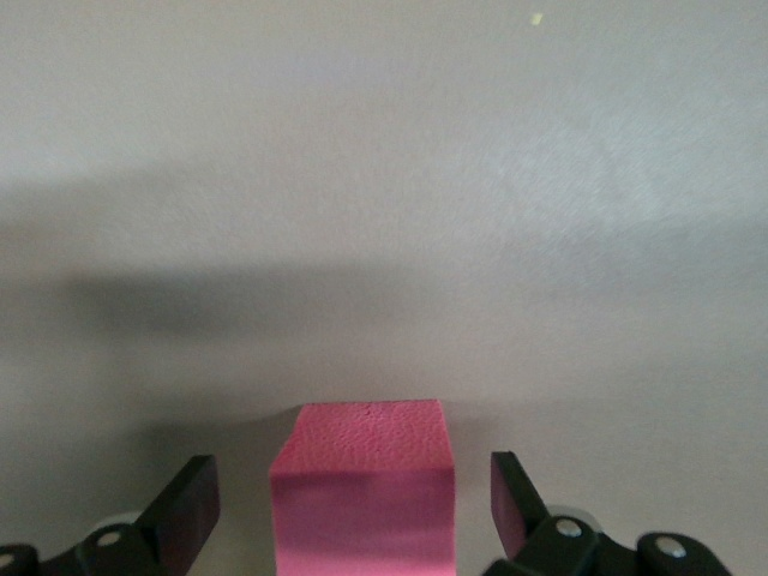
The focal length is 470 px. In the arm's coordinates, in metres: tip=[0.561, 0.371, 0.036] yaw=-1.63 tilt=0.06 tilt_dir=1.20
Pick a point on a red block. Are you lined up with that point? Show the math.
Red block: at (364, 486)
Spot straight below the gripper: (356, 458)
Gap right in the image ~ 0.005 m
Gap up in the image ~ 0.002 m
Image right, in the arm's axes = (cos(yaw), sin(yaw)) = (cos(-1.63), sin(-1.63)) = (-0.059, -0.998)
Image up, in the arm's axes = (-sin(yaw), cos(yaw)) = (0.998, -0.059)
Move = gap right * image right + gap up * image up = 0.005 * (-0.059, -0.998) + 0.002 * (0.998, -0.059) = (0.002, -0.005) m
Goal = tip + move = (0.561, 0.371) + (0.002, -0.005) = (0.563, 0.366) m
Length of the move = sqrt(0.002**2 + (-0.005)**2) = 0.005 m
Lined up (within 0.02 m)? 0.005 < 0.02, so yes
